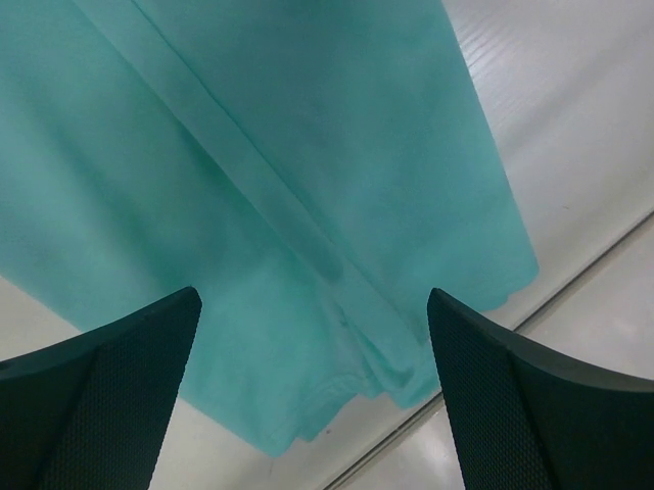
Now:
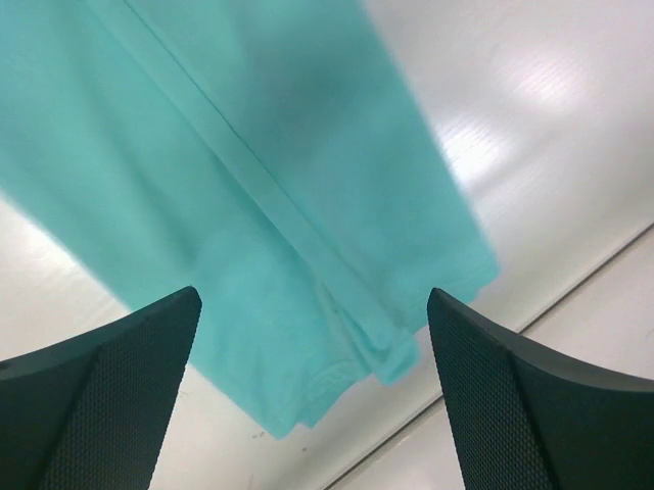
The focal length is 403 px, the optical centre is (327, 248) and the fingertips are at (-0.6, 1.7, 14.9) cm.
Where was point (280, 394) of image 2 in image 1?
[274, 412]
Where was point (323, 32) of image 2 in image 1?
out of view
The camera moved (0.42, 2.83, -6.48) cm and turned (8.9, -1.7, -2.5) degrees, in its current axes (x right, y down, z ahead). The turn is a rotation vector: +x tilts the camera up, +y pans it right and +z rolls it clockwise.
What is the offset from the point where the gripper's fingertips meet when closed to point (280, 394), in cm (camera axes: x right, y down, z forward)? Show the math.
Match in image 1: (274, 412)
Lens distortion: small
Without the rotation = (274, 412) rotated by (-8.9, 1.7, 2.5) degrees = (273, 487)
Disparity in y = 487 − 394 = 93 px
Pixels from centre = 487 − 248 = 239 px
Depth = (focal length × move down − pixels from centre × move ahead) ÷ disparity = (403 × 2.83 − 239 × (-6.48)) ÷ 93 = (1140.49 − (-1548.72)) ÷ 93 = 2689.21 ÷ 93 = 28.9 cm
Right of the camera = (x − centre x) × depth ÷ focal length = (280 − 327) × 28.9 ÷ 403 = -3.4 cm
Down from the camera = (y − centre y) × depth ÷ focal length = (394 − 248) × 28.9 ÷ 403 = 10.5 cm
From the fingertips = (right, down, depth) − fingertips = (-3.4, 10.5, 28.9) − (-0.6, 1.7, 14.9) = (-2.8, 8.8, 14.0) cm
Would closing now pinch that exact spot? no
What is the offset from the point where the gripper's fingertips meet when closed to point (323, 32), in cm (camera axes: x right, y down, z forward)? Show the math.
Match in image 1: out of view, so can't triangulate
Estimated depth ≈ 22.0 cm
Right of the camera ≈ -0.2 cm
Down from the camera ≈ -12.0 cm
From the fingertips = (right, down, depth) − fingertips = (-0.2, -12.0, 22.0) − (-0.6, 1.7, 14.9) = (0.4, -13.7, 7.1) cm
Would closing now pinch that exact spot? no
